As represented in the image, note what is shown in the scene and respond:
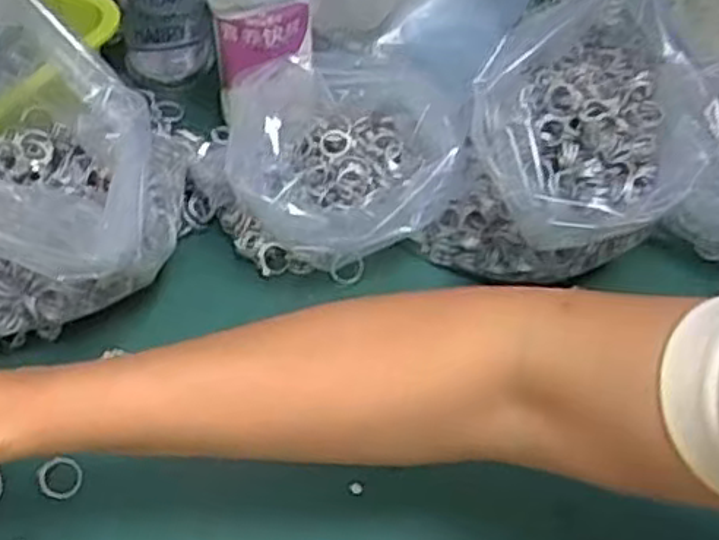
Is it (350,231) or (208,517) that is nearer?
(208,517)

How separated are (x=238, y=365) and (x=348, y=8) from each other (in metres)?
0.412

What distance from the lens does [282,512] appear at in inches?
18.03

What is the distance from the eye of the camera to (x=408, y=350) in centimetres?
35.4

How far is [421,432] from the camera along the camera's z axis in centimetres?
36.5

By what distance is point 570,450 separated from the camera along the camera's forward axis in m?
0.359

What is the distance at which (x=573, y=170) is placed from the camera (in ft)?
1.689

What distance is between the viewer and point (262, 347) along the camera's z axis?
14.12 inches

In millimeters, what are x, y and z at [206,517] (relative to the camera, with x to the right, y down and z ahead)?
(-78, 126, 457)

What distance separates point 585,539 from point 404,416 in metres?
0.140

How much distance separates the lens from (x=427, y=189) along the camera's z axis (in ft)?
1.749

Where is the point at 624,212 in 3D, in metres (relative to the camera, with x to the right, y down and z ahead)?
(0.140, -0.031, 0.490)

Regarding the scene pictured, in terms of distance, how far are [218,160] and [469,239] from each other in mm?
174

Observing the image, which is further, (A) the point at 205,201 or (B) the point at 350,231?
(A) the point at 205,201

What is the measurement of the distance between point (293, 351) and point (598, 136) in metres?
0.248

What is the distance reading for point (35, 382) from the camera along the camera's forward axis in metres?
0.342

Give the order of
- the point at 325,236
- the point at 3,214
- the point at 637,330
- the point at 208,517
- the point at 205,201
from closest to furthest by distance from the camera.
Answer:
1. the point at 637,330
2. the point at 3,214
3. the point at 208,517
4. the point at 325,236
5. the point at 205,201

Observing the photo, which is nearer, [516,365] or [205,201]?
[516,365]

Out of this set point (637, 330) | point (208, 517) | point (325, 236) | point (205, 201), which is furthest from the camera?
point (205, 201)

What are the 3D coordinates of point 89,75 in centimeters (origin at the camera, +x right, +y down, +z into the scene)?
(-14.4, -10.4, 46.6)

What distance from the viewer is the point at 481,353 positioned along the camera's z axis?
1.157 ft

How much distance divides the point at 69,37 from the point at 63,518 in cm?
25.0

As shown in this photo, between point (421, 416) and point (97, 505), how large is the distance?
7.79 inches
